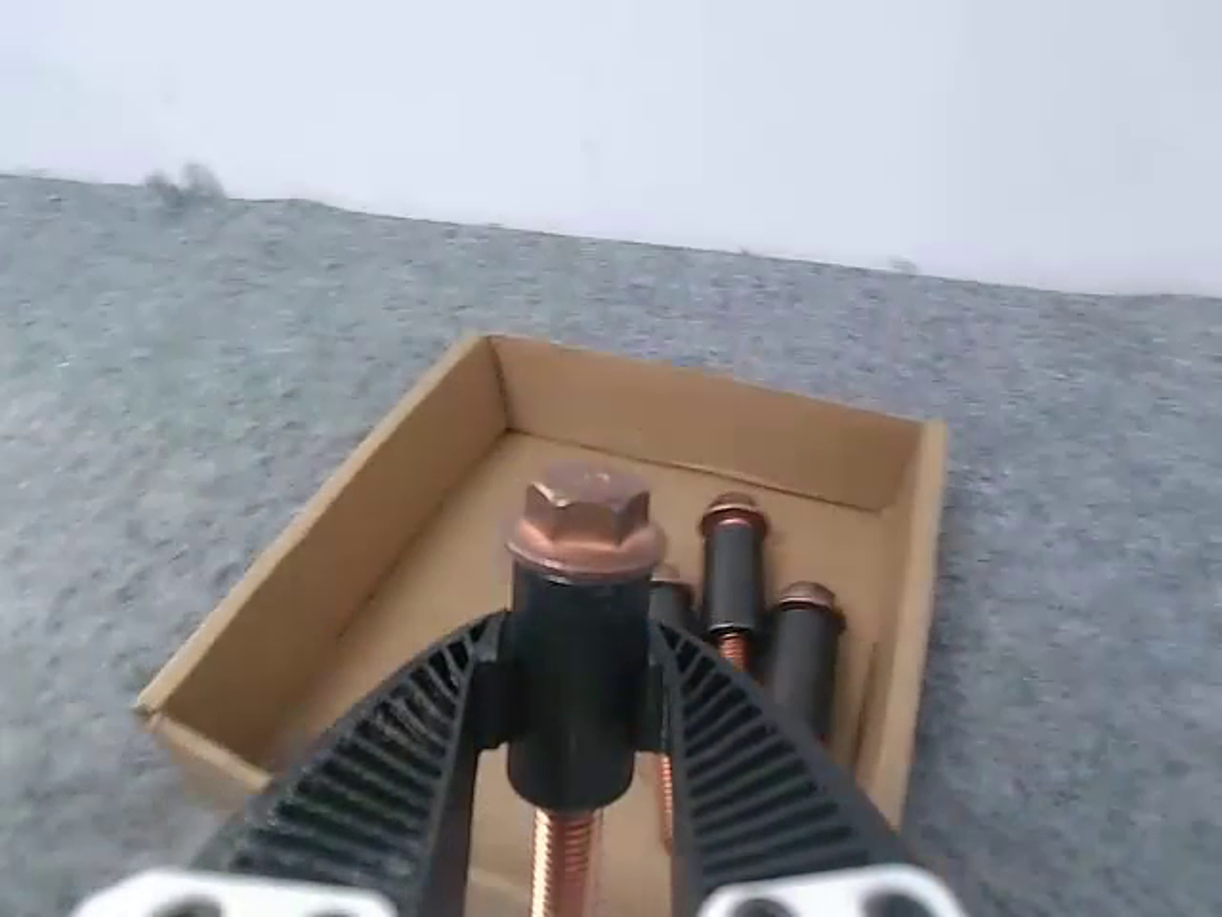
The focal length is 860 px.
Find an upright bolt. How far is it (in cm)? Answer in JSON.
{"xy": [583, 526], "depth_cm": 10.8}
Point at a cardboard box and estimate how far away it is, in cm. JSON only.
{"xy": [327, 595], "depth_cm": 24.7}
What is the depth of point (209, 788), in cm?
20.7
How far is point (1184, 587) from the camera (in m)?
0.248
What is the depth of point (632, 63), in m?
0.368
